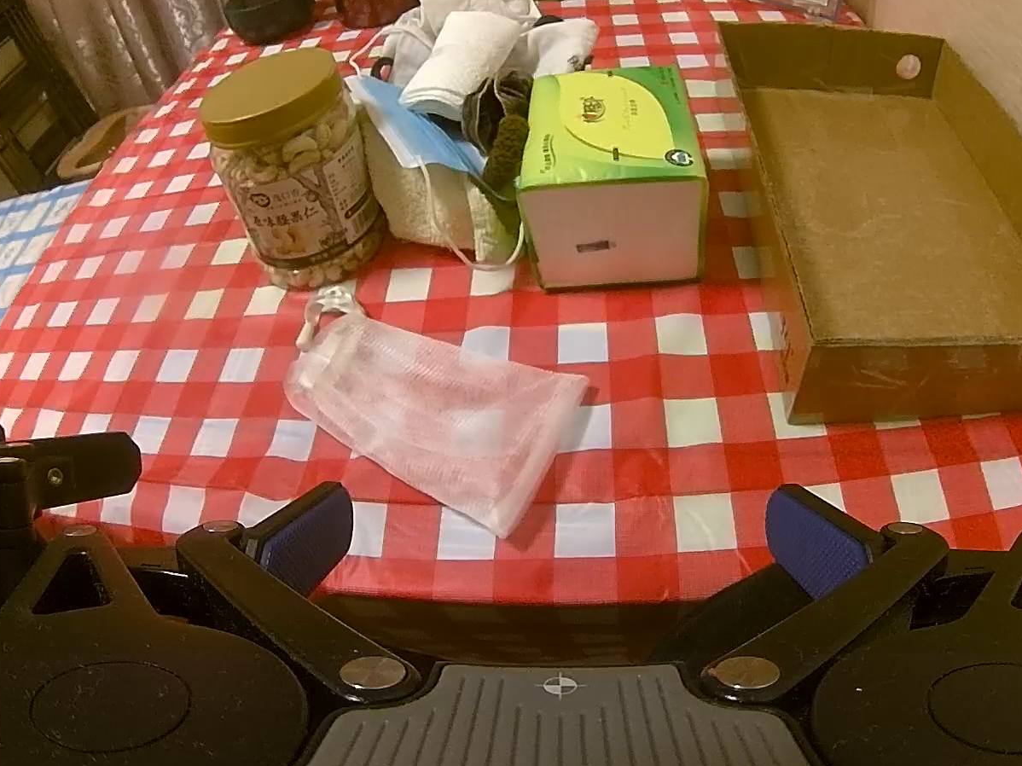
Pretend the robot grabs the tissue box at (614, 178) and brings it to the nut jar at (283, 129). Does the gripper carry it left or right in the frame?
left
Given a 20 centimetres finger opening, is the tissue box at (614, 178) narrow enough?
yes
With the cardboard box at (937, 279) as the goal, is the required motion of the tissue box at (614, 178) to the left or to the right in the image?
right
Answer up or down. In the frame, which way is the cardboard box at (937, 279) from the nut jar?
down
